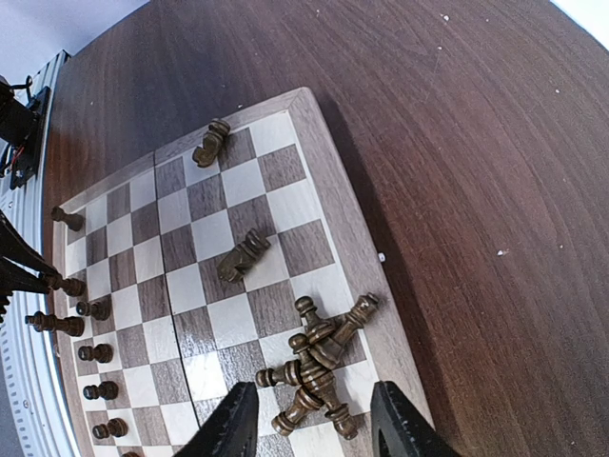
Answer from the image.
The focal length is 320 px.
In camera coordinates, the point at 534,271 has a depth of 0.188 m.
The range from the camera to the point at 452,331 is 0.190 m.
In camera coordinates, the point at 68,154 has a depth of 0.328 m.
The photo places the point at 418,220 at a depth of 0.218 m.
The point at 268,260 and the point at 36,183 differ in depth, and the closer of them is the point at 268,260.
Straight-line distance, the point at 534,271 to the point at 275,406: 0.195 m.
Measured from the camera, the point at 275,406 is 0.174 m away.
